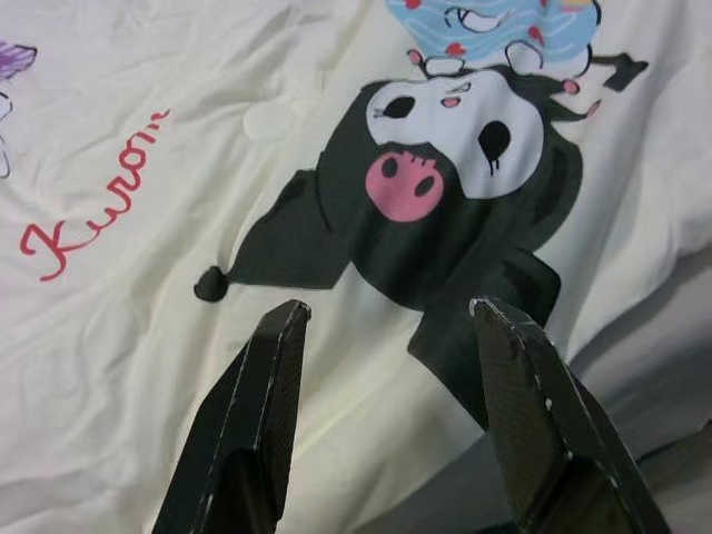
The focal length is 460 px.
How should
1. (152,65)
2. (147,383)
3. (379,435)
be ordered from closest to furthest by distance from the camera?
1. (379,435)
2. (147,383)
3. (152,65)

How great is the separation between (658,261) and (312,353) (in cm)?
16.5

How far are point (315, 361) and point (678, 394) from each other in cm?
20.7

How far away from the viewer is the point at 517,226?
215 mm

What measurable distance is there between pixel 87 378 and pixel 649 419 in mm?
312

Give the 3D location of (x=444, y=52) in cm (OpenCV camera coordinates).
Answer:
(5.0, -13.0, 27.5)

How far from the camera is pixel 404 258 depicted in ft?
0.715

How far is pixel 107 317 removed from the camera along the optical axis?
0.772ft

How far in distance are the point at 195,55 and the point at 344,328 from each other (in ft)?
0.830

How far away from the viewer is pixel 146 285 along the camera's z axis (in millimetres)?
240

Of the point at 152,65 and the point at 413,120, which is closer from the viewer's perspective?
the point at 413,120

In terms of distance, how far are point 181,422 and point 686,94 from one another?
30.1 cm

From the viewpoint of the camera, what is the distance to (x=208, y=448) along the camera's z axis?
0.220ft

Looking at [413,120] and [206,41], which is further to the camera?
[206,41]

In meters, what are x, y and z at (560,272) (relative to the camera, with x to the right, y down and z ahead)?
(0.089, 0.002, 0.205)

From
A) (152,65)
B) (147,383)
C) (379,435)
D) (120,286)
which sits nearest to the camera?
(379,435)

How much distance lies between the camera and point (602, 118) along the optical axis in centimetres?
23.3

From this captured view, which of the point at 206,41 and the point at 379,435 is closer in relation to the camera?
the point at 379,435

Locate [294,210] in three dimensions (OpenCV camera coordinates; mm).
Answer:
(-35, -29, 235)

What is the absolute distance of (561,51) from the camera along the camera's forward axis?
26.1 centimetres

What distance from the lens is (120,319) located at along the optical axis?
233 mm

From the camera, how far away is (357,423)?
0.193 m

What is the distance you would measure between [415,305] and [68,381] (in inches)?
6.80
